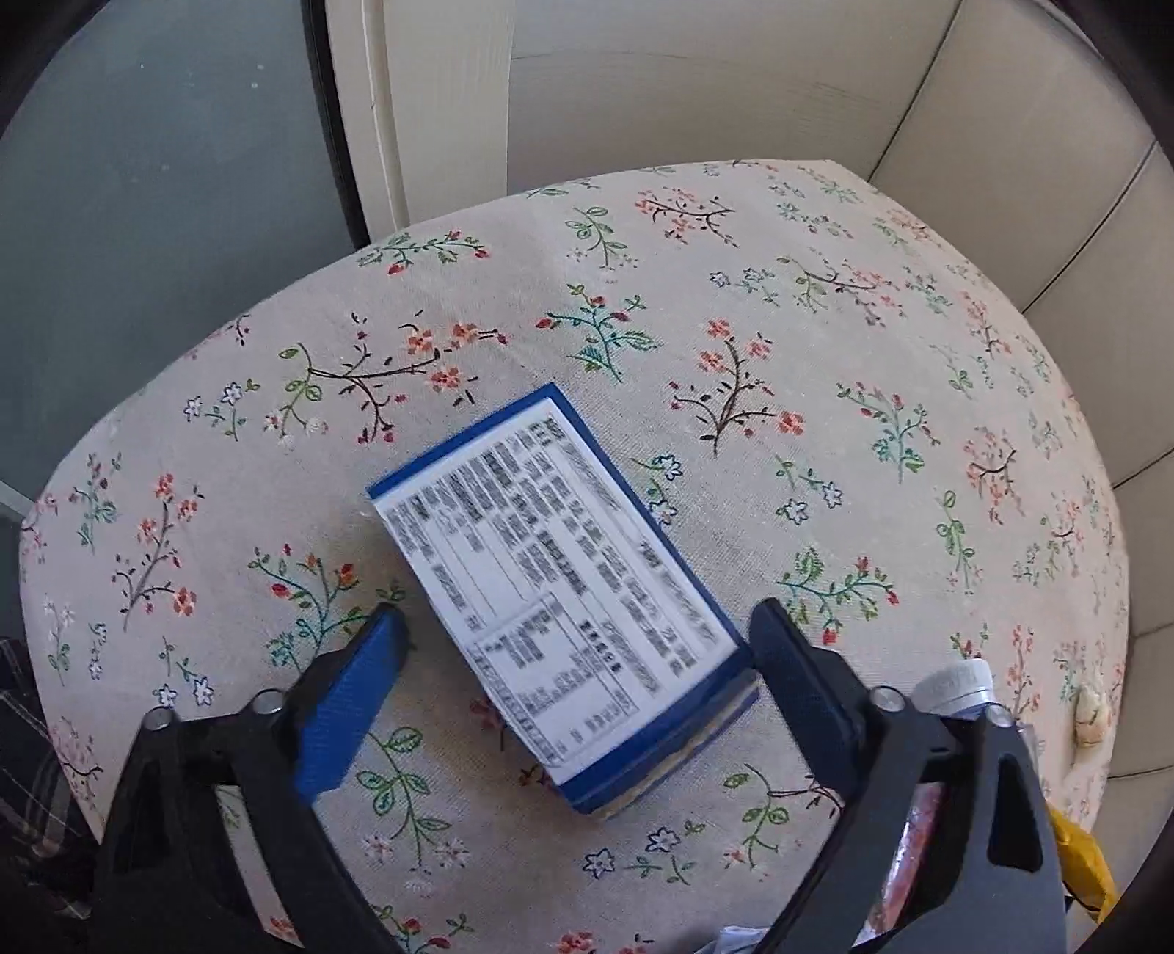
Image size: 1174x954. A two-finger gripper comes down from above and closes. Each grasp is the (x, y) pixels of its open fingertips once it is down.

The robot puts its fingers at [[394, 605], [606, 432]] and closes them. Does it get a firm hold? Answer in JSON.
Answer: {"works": true}

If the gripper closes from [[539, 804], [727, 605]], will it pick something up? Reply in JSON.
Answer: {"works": true}

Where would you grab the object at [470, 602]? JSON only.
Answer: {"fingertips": [[448, 698], [685, 534]]}

